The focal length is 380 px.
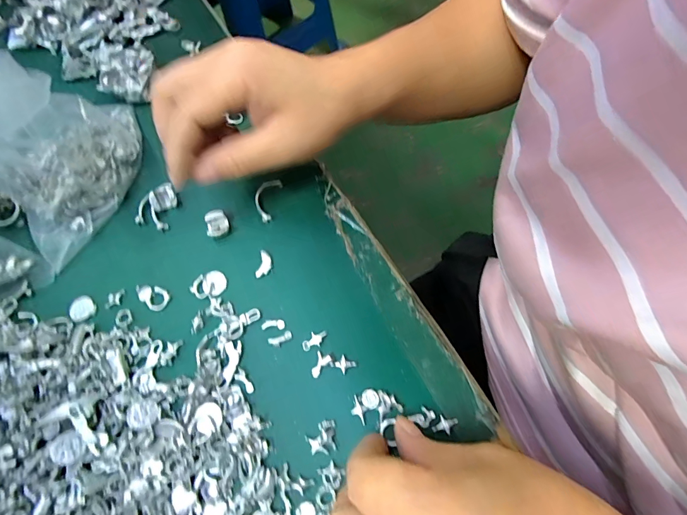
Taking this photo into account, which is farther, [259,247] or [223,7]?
[223,7]

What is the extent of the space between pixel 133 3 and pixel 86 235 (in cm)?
24.0

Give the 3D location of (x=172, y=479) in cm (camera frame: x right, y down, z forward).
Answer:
(-8.7, 11.3, 19.4)

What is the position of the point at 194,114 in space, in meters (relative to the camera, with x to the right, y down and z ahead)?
(-0.076, -0.073, 0.195)

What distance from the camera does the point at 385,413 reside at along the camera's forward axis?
210mm

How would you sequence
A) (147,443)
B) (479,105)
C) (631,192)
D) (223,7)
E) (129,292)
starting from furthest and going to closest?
(223,7)
(479,105)
(129,292)
(147,443)
(631,192)

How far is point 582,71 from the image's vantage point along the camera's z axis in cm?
17.7

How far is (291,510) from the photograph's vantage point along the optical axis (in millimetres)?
195

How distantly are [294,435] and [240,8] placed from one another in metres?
1.413

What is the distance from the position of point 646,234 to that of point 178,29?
0.388 metres

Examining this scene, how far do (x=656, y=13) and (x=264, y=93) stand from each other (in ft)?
0.545

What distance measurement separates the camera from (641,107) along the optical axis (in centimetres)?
15.9

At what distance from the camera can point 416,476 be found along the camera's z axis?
0.472 feet

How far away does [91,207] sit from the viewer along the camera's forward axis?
269 millimetres

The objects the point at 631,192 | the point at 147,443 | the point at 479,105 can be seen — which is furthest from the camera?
the point at 479,105

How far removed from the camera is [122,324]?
0.238 metres

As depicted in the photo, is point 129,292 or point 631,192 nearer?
point 631,192

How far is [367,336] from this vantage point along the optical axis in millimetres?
230

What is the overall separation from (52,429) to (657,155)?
31.5cm

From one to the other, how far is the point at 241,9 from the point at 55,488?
1425 mm

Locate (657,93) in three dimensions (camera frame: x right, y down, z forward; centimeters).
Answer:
(12.8, -6.7, 15.5)

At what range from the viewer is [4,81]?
0.714 ft

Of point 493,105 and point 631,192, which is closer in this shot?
point 631,192
